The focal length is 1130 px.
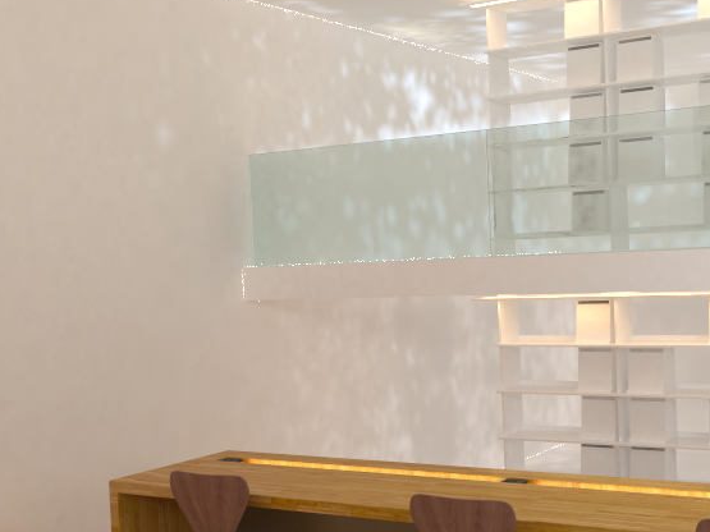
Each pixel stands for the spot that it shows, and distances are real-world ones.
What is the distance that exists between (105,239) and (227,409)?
59.7 inches

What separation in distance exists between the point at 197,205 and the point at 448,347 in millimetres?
3412

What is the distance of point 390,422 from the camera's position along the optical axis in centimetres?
920

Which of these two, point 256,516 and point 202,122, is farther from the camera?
point 202,122

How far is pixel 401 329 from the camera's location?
30.8ft

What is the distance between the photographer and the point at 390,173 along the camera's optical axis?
716 cm

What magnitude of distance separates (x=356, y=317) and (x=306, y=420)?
39.1 inches

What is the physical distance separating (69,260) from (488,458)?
210 inches

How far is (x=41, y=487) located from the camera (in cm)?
626

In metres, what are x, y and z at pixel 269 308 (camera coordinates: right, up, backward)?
(-0.60, -0.30, -7.95)

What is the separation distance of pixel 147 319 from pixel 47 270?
32.1 inches

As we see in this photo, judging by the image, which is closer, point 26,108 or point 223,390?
point 26,108

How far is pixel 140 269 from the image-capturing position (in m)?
6.93

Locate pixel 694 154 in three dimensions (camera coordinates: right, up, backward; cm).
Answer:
(183, 61, -608)

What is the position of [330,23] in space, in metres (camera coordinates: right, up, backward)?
(-0.18, 1.84, -8.69)

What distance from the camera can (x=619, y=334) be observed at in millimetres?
7556

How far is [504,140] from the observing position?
22.0 feet

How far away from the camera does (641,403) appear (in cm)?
750

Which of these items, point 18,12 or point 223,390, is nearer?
point 18,12

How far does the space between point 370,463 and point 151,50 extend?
3379 millimetres

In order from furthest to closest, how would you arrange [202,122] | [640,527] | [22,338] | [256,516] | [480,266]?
1. [202,122]
2. [480,266]
3. [22,338]
4. [256,516]
5. [640,527]

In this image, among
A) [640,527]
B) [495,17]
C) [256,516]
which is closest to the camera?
[640,527]

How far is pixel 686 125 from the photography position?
6097mm
